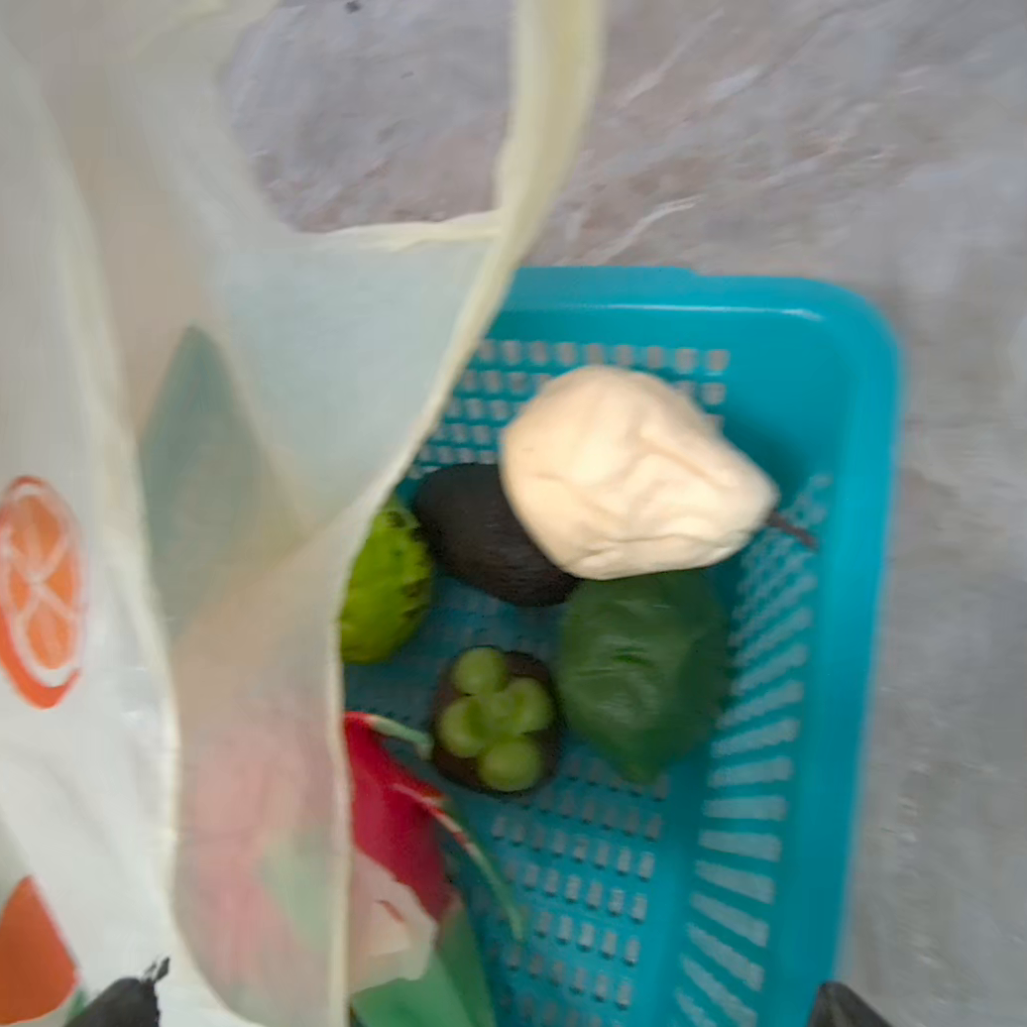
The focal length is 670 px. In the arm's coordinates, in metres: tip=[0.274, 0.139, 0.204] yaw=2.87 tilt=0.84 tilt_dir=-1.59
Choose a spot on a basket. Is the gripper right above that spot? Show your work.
Basket: pixel (678, 881)
Spot straight below the gripper: (624, 915)
Error right in the picture ~ 0.022 m
Error up in the picture ~ 0.012 m
Picture right, in the arm's axes = (cos(yaw), sin(yaw)) = (cos(2.87), sin(2.87)) = (-0.963, 0.268)
Picture up, in the arm's axes = (-sin(yaw), cos(yaw)) = (-0.268, -0.963)
Move = error right * picture right + error up * picture up = 0.022 * (-0.963, 0.268) + 0.012 * (-0.268, -0.963) = (-0.024, -0.006) m
New position = tip + move = (0.274, 0.139) + (-0.024, -0.006) = (0.250, 0.133) m
Distance to move = sqrt((-0.024)**2 + (-0.006)**2) = 0.025 m
Lined up (within 0.02 m)? 0.025 >= 0.02, so no
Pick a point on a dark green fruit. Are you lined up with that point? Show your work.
Dark green fruit: pixel (487, 551)
Spot straight below the gripper: (624, 915)
Error right in the picture ~ -0.043 m
Error up in the picture ~ 0.130 m
Picture right, in the arm's axes = (cos(yaw), sin(yaw)) = (cos(2.87), sin(2.87)) = (-0.963, 0.268)
Picture up, in the arm's axes = (-sin(yaw), cos(yaw)) = (-0.268, -0.963)
Move = error right * picture right + error up * picture up = -0.043 * (-0.963, 0.268) + 0.130 * (-0.268, -0.963) = (0.007, -0.137) m
New position = tip + move = (0.274, 0.139) + (0.007, -0.137) = (0.281, 0.002) m
Distance to move = sqrt(0.007**2 + (-0.137)**2) = 0.137 m
Lined up (within 0.02 m)? 0.137 >= 0.02, so no
